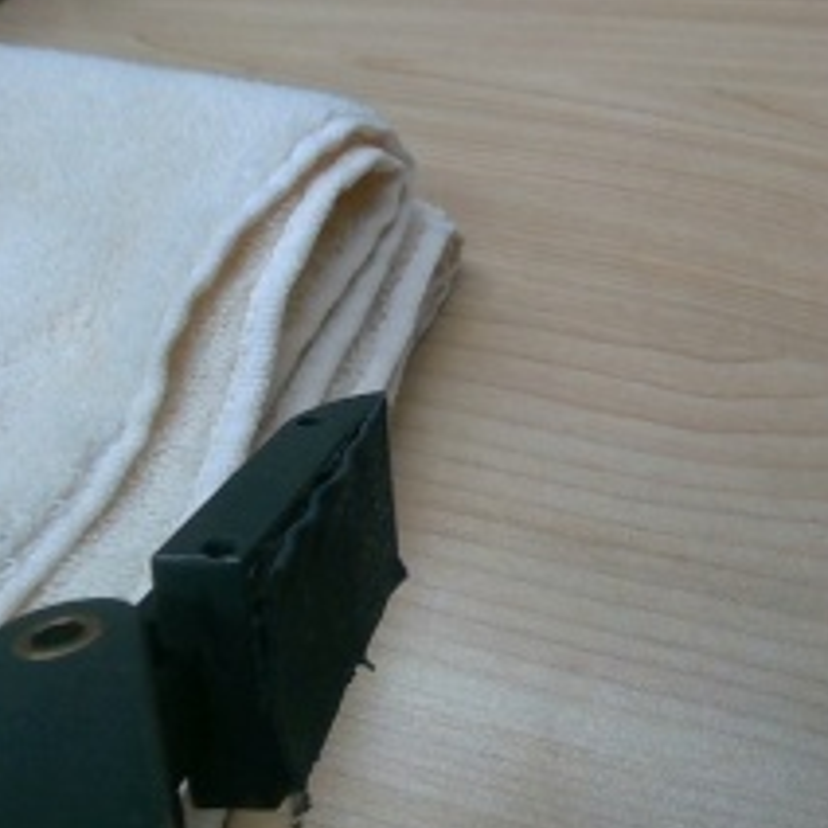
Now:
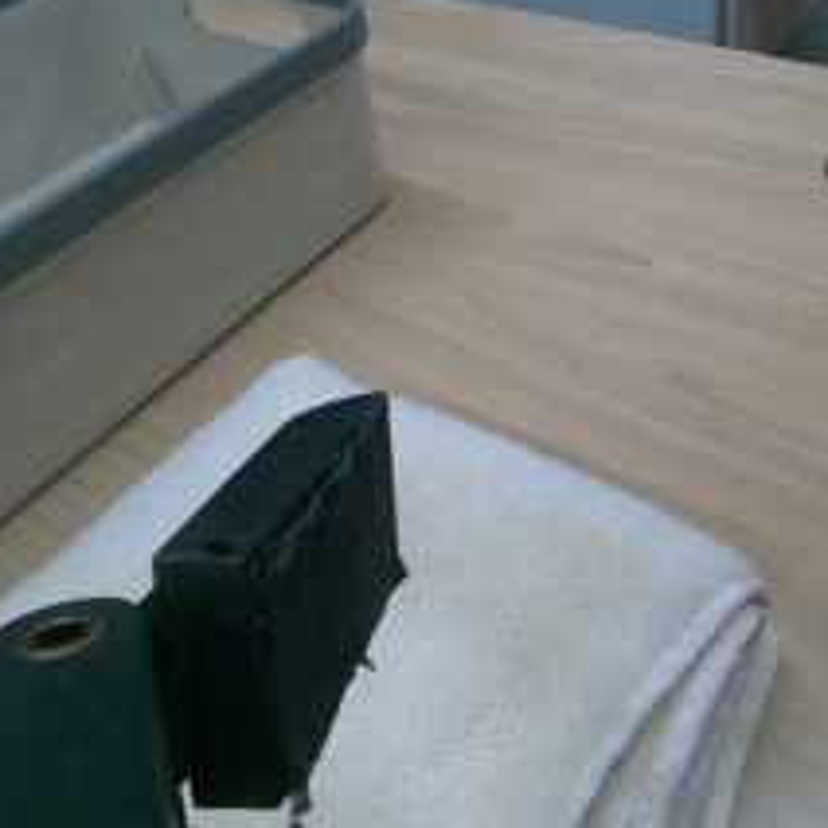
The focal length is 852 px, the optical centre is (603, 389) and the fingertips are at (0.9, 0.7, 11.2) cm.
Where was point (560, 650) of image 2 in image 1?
[148, 217]
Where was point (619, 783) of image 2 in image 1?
[211, 322]
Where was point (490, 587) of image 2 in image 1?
[70, 183]
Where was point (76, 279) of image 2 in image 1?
out of view
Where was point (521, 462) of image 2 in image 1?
[104, 69]
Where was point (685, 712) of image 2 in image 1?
[287, 237]
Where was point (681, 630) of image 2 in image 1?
[279, 163]
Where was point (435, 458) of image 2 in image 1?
[4, 77]
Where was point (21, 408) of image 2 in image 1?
out of view
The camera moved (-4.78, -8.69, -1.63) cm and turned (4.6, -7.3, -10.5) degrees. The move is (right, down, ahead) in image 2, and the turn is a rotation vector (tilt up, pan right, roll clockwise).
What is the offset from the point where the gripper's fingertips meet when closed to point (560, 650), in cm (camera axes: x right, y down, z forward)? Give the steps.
In image 1: (148, 217)
Lens distortion: small
With the camera's turn undone = (148, 217) rotated by (-4.6, 7.3, 10.5) degrees = (314, 230)
Shift in y = 230 - 650 = -420 px
Pixels from centre = 230 - 389 = -159 px
Depth = (focal length * move down - pixels from centre * move ahead) / shift = (852 * (-8.69) - (-159) * (-1.63)) / (-420) = (-7403.88 - 259.17) / (-420) = -7663.05 / (-420) = 18.2 cm
Right of the camera = (x - centre x) * depth / focal length = (560 - 603) * 18.2 / 852 = -0.9 cm
Down from the camera = (y - centre y) * depth / focal length = (650 - 389) * 18.2 / 852 = 5.6 cm
From the fingertips = (right, down, depth) - fingertips = (-0.9, 5.6, 18.2) - (0.9, 0.7, 11.2) = (-1.8, 4.9, 7.0) cm
Would the fingertips close on that exact spot? no
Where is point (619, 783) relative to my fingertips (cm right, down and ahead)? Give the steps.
In image 1: (211, 322)
Lens distortion: small
With the camera's turn undone = (211, 322) rotated by (-4.6, 7.3, 10.5) degrees = (349, 335)
Shift in y = 335 - 783 = -448 px
Pixels from centre = 335 - 389 = -54 px
Depth = (focal length * move down - pixels from centre * move ahead) / shift = (852 * (-8.69) - (-54) * (-1.63)) / (-448) = (-7403.88 - 88.02) / (-448) = -7491.9 / (-448) = 16.7 cm
Right of the camera = (x - centre x) * depth / focal length = (619 - 603) * 16.7 / 852 = 0.3 cm
Down from the camera = (y - centre y) * depth / focal length = (783 - 389) * 16.7 / 852 = 7.7 cm
From the fingertips = (right, down, depth) - fingertips = (0.3, 7.7, 16.7) - (0.9, 0.7, 11.2) = (-0.6, 7.0, 5.5) cm
Would the fingertips close on that exact spot? no
